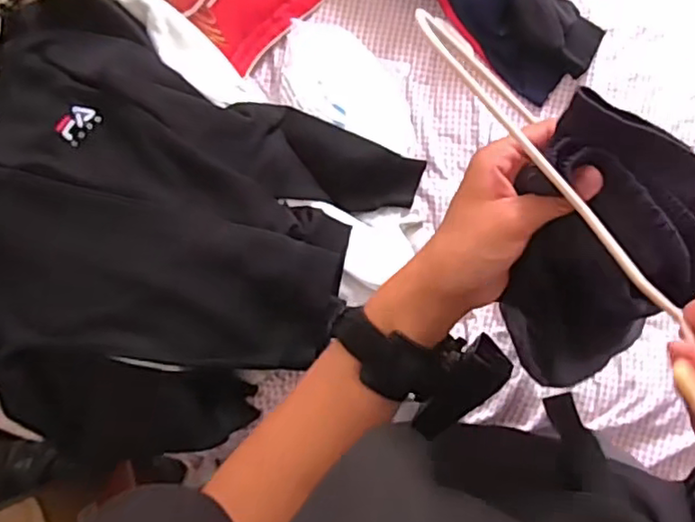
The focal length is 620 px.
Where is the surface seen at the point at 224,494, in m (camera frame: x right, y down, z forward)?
(-0.059, 0.121, 0.375)

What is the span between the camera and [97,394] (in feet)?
3.007

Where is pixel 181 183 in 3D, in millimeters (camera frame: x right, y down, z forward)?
(-201, -106, 856)

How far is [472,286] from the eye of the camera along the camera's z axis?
35.0 cm

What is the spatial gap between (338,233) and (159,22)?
379mm

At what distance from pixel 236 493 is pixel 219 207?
0.561 metres

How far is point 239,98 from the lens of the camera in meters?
0.902

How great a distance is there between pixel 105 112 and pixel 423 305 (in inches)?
25.71

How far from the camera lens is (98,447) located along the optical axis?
93.6 centimetres

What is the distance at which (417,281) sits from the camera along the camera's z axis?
0.355 meters

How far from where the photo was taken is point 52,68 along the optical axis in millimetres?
891

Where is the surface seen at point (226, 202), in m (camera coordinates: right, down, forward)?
(-0.152, -0.086, 0.892)

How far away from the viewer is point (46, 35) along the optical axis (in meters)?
0.898

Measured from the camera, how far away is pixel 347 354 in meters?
0.377

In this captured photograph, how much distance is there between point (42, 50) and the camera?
898 mm
